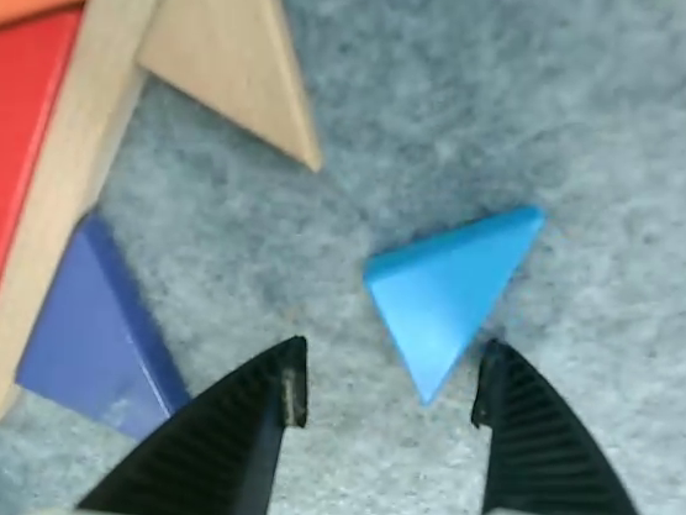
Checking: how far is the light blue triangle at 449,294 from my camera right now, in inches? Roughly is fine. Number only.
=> 4
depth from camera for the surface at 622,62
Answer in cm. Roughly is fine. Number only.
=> 9
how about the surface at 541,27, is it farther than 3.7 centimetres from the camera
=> Yes
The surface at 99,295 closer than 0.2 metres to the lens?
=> Yes
